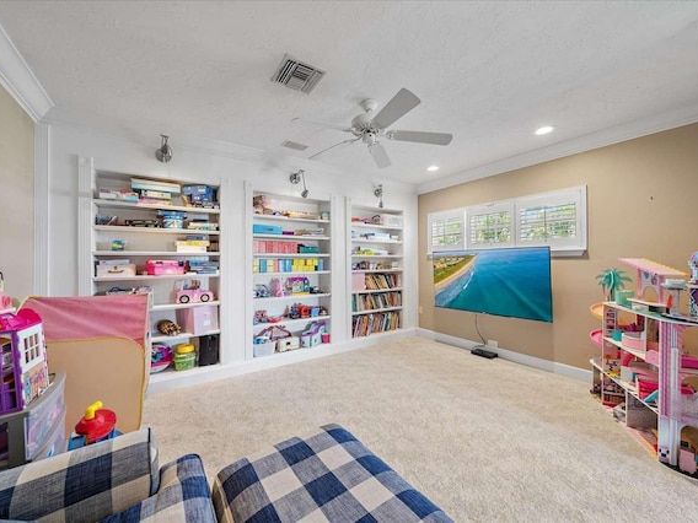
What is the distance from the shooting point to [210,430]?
6.89ft

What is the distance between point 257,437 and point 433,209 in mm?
3783

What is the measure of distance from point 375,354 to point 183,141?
10.8 ft

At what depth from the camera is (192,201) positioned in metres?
3.01

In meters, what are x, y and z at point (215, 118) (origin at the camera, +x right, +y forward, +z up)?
(-1.17, 2.51, 1.25)

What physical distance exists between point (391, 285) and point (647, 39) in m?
3.49

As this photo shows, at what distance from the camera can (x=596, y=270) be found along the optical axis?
2963 millimetres

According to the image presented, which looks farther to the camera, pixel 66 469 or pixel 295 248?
pixel 295 248

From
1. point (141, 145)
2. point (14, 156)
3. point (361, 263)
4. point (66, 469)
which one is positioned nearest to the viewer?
point (66, 469)

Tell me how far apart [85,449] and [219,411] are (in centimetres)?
158

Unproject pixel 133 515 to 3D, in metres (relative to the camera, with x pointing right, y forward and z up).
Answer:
(-0.60, 0.80, -0.71)

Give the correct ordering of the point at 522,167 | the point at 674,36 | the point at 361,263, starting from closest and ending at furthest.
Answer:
1. the point at 674,36
2. the point at 522,167
3. the point at 361,263

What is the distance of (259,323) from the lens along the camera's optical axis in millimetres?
3459

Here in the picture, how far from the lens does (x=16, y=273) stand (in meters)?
2.03

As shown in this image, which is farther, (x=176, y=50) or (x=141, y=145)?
(x=141, y=145)

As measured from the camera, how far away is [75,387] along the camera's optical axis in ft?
5.30

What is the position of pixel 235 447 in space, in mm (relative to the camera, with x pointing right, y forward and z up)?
(-758, 1916, -1233)

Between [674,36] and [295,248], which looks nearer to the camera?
[674,36]

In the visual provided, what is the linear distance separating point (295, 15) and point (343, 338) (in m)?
3.44

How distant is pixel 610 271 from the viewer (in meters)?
2.49

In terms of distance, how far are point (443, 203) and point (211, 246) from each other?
3.23 m

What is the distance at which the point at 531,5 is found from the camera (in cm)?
145

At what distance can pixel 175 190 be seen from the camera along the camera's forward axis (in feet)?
9.45
